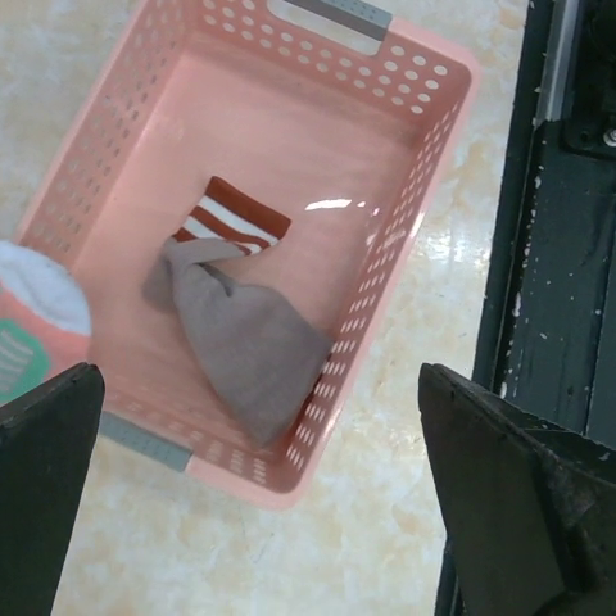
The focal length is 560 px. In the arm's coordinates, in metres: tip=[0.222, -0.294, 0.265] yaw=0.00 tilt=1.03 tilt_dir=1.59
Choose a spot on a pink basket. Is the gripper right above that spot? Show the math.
Pink basket: at (235, 96)
Spot straight below the gripper: (269, 391)
Error right in the picture ~ -0.025 m
Error up in the picture ~ 0.217 m
Picture right, in the arm's axes = (cos(yaw), sin(yaw)) = (cos(0.00), sin(0.00)) = (1.000, 0.000)
Picture up, in the arm's axes = (-sin(yaw), cos(yaw)) = (0.000, 1.000)
Move = error right * picture right + error up * picture up = -0.025 * (1.000, 0.000) + 0.217 * (0.000, 1.000) = (-0.025, 0.217) m
New position = tip + move = (0.222, -0.294) + (-0.025, 0.217) = (0.197, -0.077) m
Distance to move = sqrt((-0.025)**2 + 0.217**2) = 0.218 m
Lined up (within 0.02 m)? 0.218 >= 0.02, so no
